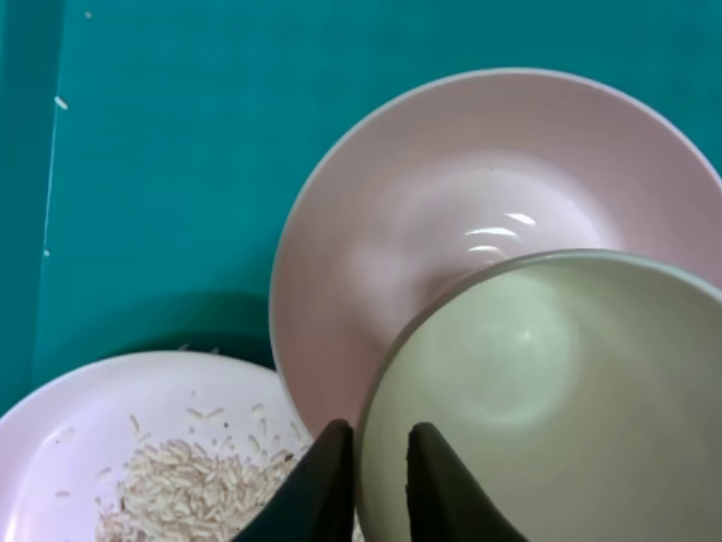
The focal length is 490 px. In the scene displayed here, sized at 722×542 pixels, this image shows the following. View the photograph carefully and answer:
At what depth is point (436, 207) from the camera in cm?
15.2

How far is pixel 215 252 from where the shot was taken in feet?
0.582

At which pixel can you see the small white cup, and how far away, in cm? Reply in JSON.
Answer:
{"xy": [587, 422], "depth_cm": 12.9}

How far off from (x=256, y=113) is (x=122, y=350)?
10.0 centimetres

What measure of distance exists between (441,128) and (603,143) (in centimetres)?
4.3

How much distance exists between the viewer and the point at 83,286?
18.4cm

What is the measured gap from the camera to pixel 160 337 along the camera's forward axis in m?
0.181

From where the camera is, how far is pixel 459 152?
0.141 metres

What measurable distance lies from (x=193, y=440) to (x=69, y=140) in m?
0.118

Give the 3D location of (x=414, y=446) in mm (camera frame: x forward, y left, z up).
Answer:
(84, -9, -30)

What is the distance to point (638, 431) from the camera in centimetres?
11.3

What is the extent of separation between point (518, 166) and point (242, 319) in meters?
0.107

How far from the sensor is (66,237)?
184 mm

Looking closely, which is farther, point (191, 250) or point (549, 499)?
point (191, 250)

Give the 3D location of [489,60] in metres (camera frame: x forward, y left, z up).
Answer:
(0.163, -0.044, 0.071)

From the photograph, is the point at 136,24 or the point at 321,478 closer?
the point at 321,478

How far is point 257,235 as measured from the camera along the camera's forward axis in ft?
0.575

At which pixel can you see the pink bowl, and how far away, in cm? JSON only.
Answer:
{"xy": [444, 213], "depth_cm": 15.2}

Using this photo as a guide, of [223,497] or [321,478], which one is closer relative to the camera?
[321,478]
